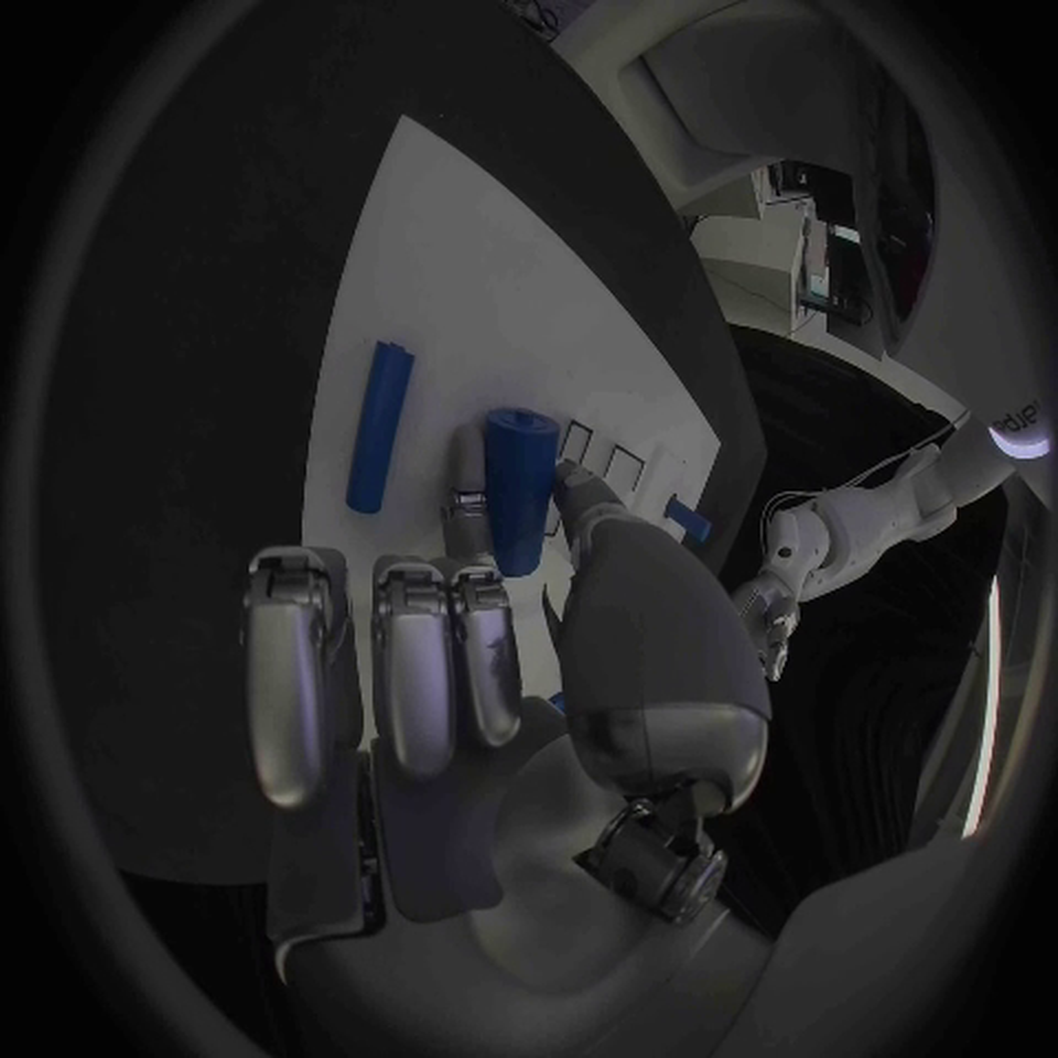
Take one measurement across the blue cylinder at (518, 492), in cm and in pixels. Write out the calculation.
Actual size ≈ 2.5 cm
Edges: (488, 492), (549, 492)
Size in pixels = 549 − 488 = 61 px
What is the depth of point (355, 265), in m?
0.08
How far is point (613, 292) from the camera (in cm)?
14.6
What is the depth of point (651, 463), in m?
0.23
